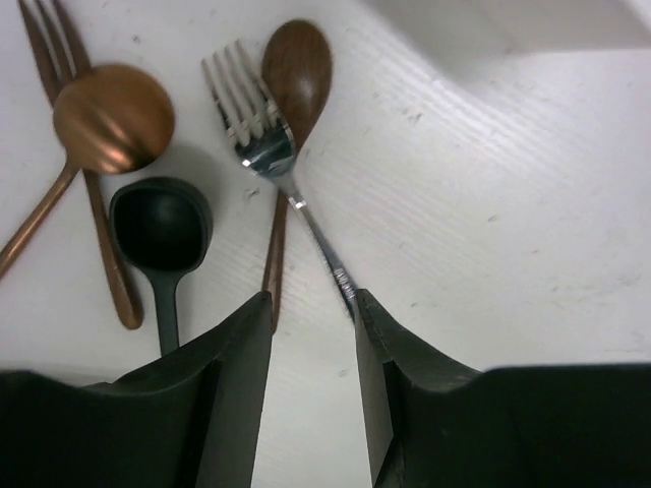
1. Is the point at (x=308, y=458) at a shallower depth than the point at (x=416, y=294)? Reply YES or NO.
NO.
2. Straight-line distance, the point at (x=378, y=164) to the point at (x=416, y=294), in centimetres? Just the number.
7.6
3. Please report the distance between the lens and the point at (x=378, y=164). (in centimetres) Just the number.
20.1
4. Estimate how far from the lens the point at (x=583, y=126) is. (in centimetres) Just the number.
19.7
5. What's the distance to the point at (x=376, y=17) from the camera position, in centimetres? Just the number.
18.0
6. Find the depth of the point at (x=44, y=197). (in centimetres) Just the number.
20.2
